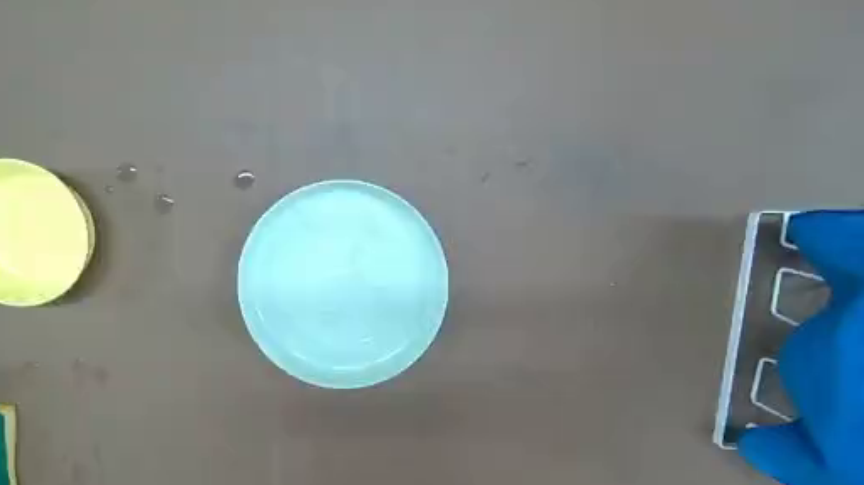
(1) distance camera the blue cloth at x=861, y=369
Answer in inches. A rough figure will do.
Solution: Depth: 18 inches.
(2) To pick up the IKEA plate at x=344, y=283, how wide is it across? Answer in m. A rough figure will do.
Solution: Somewhere near 0.18 meters.
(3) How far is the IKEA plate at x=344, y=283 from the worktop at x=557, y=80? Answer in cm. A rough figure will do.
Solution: 25 centimeters
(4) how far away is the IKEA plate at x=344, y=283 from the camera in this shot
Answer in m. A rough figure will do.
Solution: Estimated at 0.59 meters.
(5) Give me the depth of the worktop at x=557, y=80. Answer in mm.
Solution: Roughly 559 millimeters from the viewpoint.
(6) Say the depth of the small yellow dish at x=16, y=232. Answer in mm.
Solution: Estimated at 564 millimeters.
